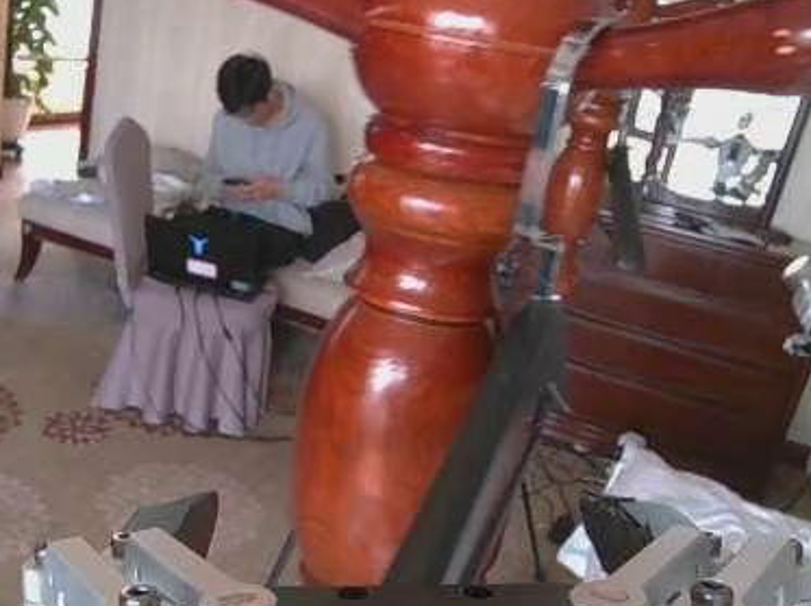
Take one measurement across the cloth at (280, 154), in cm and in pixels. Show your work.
True size ≈ 45.1 cm
Opposite edges: (214, 131), (331, 173)
Size in pixels = √((331 − 214)² + (173 − 131)²) = 124 px
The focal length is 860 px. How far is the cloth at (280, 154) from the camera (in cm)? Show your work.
Distance from the camera = focal length × true size ÷ size in pixels = 860 × 45.1 ÷ 124 = 312.8 cm
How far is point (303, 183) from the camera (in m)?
3.153
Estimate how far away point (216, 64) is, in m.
3.845
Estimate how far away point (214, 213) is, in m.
2.916
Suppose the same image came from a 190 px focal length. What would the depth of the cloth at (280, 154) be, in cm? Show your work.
Distance from the camera = focal length × true size ÷ size in pixels = 190 × 45.1 ÷ 124 = 69.1 cm
